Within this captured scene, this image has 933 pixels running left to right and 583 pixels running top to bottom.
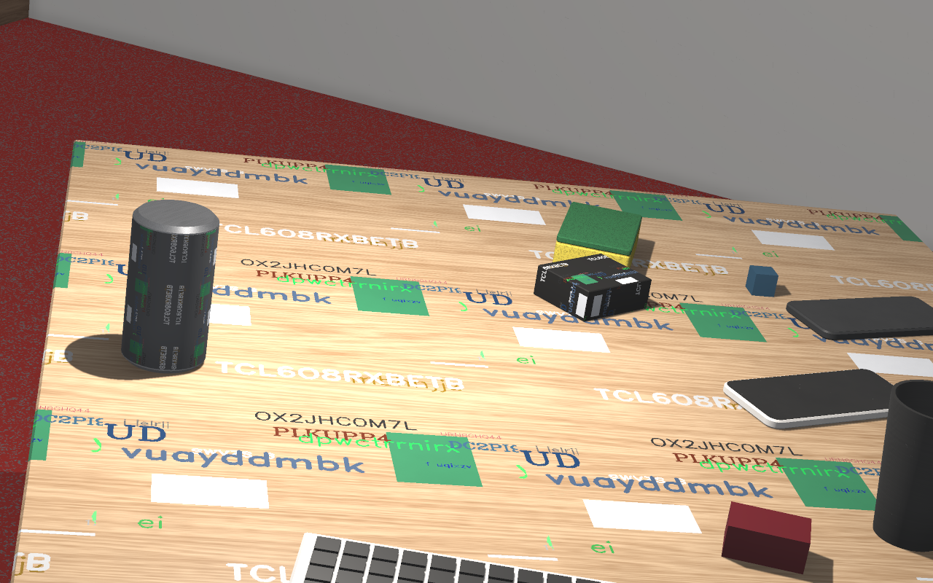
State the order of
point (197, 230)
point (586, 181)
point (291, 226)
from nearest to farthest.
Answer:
1. point (197, 230)
2. point (291, 226)
3. point (586, 181)

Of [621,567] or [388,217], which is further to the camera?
[388,217]

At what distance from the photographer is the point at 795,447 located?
1517 millimetres

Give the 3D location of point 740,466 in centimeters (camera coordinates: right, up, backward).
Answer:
(21.1, -13.5, -147.0)

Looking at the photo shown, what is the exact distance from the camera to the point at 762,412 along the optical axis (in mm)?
1550

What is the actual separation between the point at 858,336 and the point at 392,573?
2.265 feet

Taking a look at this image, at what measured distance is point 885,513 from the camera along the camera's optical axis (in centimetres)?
138.3

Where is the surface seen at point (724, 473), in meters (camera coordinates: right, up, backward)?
(0.197, -0.139, -1.455)

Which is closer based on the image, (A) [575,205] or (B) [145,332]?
(B) [145,332]

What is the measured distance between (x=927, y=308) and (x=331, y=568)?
835 mm

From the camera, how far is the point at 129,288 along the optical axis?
1.46 metres

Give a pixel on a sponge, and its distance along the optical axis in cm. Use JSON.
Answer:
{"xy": [598, 234], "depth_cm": 181.3}

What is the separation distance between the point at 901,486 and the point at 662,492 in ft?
0.56

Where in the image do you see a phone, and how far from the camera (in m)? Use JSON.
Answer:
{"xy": [864, 317], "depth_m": 1.787}

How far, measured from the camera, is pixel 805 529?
1.33m

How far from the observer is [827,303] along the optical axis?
1807mm

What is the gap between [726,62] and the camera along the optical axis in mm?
4754

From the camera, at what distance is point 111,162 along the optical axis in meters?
1.91

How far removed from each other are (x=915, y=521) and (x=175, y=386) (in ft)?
1.84
